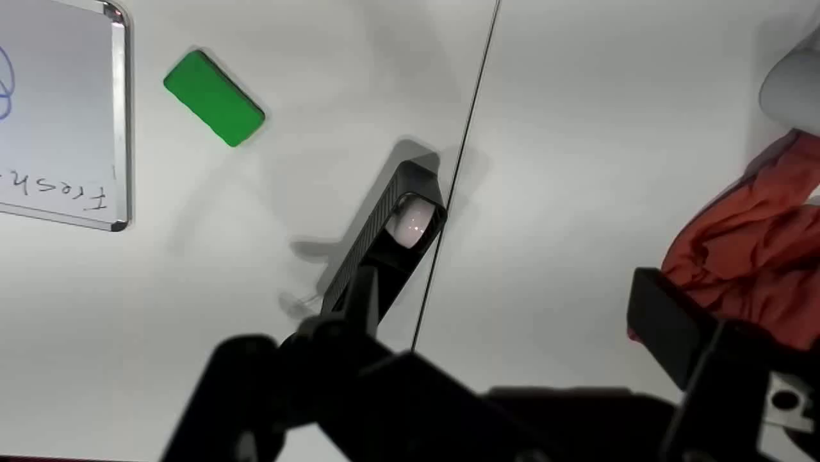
**100 mm: is the green eraser at (197, 82) wider than that? (yes/no)**
No.

**How far apart are the writing at (7, 69) and the green eraser at (197, 82) in real space, point to point?**
208 mm.

